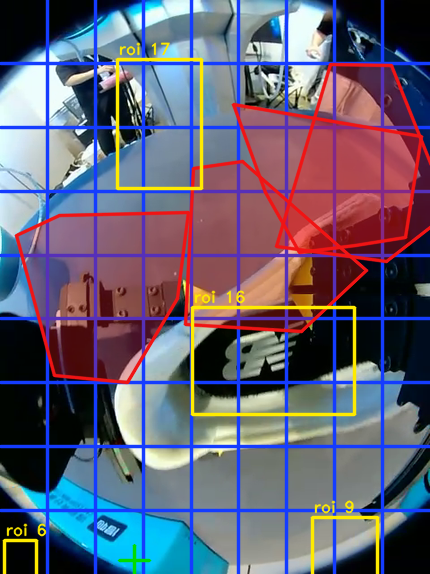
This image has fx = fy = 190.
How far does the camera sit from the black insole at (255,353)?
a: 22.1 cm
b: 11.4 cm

b

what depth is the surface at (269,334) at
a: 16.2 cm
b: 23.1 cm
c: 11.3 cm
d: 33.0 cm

c

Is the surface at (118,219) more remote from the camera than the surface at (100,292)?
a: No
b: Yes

b

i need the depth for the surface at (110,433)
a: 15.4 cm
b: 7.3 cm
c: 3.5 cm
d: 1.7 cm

b

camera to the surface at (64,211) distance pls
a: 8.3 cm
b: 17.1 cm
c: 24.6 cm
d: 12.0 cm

c

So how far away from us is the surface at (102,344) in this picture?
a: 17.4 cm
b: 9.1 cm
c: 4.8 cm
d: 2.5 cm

a

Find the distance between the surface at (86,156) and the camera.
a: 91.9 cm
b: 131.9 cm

b

